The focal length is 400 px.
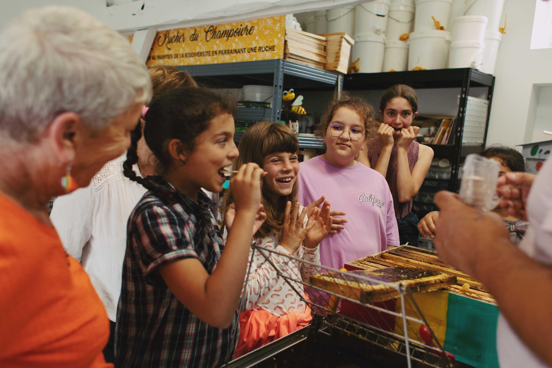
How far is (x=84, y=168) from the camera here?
599 mm

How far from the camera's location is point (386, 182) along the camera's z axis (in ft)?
6.79

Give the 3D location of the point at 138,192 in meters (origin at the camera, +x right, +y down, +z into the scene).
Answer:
(-0.44, 0.03, 1.27)

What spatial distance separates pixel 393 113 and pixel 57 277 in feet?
7.40

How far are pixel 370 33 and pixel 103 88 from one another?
361 cm

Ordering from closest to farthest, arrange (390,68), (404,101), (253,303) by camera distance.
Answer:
(253,303)
(404,101)
(390,68)

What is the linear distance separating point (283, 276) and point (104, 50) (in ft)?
1.69

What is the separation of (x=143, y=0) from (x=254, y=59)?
1537mm

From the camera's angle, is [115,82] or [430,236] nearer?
[115,82]

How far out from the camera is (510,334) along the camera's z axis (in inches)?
22.2

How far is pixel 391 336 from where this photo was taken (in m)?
1.04

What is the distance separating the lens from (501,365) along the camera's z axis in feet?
1.96

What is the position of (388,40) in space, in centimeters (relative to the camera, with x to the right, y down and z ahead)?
(111, -141, 388)

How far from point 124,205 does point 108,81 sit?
748 millimetres

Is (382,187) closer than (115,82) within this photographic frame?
No

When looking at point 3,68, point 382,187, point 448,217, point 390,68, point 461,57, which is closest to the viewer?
point 3,68

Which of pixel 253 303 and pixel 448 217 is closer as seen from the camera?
pixel 448 217

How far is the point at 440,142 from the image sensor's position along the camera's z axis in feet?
11.2

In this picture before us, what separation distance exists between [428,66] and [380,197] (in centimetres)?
202

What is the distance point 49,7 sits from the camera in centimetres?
57

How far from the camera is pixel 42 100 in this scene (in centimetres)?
51

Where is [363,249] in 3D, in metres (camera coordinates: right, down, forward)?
(0.40, 0.30, 1.83)

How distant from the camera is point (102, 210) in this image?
123 cm
